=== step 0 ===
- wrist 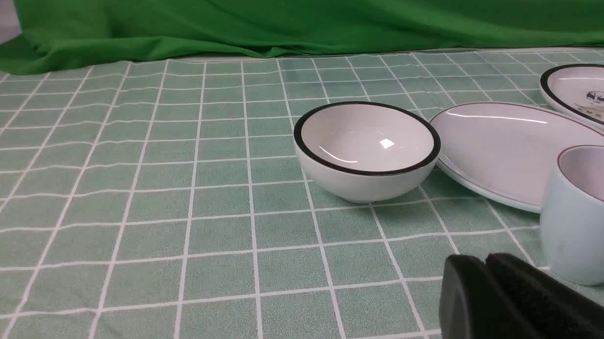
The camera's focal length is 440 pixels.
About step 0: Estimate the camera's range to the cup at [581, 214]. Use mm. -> The depth is 254 mm.
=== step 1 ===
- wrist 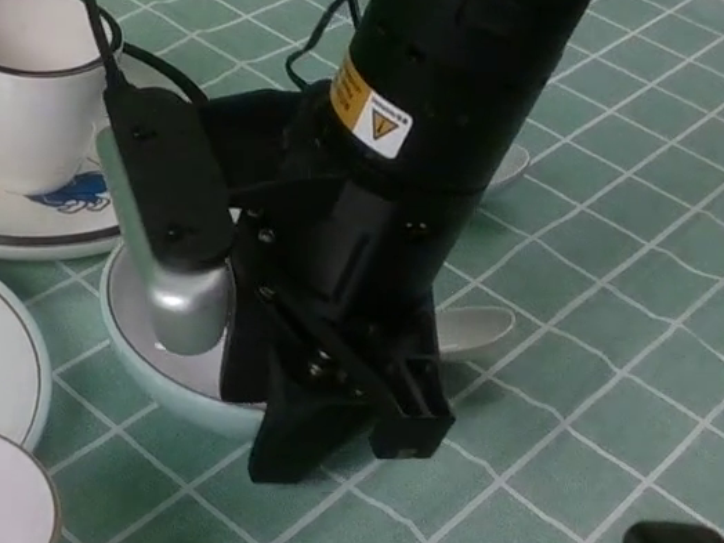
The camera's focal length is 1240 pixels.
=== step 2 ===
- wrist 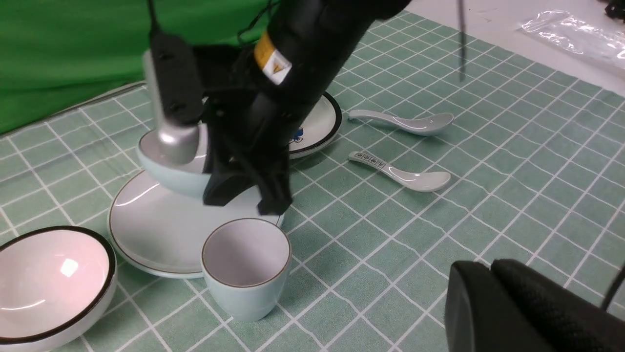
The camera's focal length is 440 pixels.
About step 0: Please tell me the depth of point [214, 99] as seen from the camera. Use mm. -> That's 502 mm.
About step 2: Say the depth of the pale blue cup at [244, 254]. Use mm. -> Approximately 402 mm.
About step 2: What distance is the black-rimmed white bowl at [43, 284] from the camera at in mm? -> Roughly 382 mm from the viewpoint.
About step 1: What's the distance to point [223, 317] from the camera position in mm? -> It's roughly 353 mm from the lens.
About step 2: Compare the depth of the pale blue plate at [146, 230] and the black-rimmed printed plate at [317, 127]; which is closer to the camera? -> The pale blue plate, I think.
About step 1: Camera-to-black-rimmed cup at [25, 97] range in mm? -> 517 mm or so.
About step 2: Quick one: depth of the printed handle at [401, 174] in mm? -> The camera is 542 mm from the printed handle at [401, 174].
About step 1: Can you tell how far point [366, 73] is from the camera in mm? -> It's roughly 367 mm from the lens.
